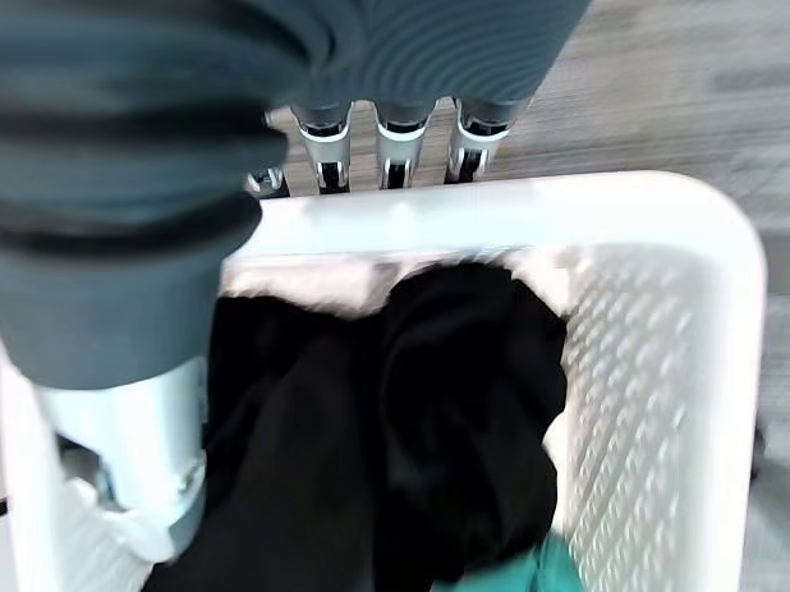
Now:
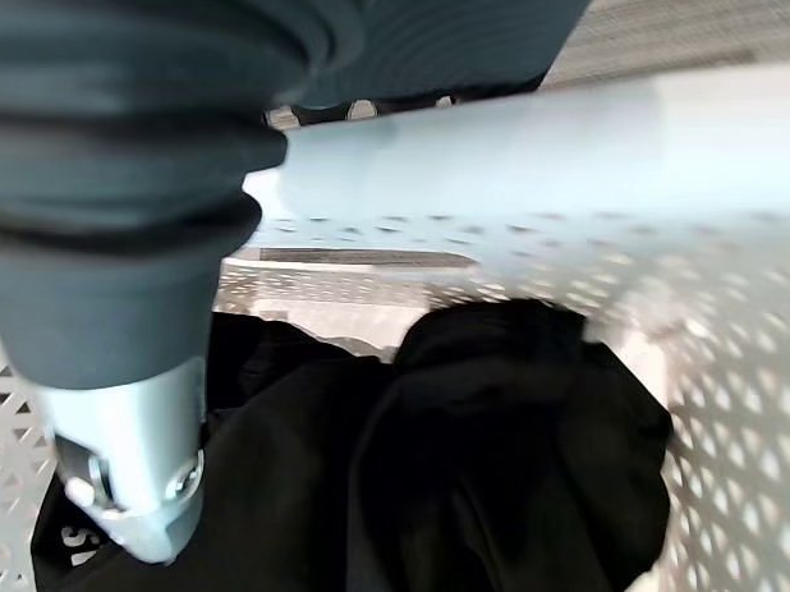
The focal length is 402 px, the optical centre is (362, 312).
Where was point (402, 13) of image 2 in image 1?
on the gripper
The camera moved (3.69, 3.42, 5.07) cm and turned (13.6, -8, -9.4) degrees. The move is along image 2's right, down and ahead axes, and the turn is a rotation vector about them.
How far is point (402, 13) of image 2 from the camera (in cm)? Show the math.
Same point in image 1: it moves with the camera, so can't triangulate
Depth by eye ≈ 7.7 cm
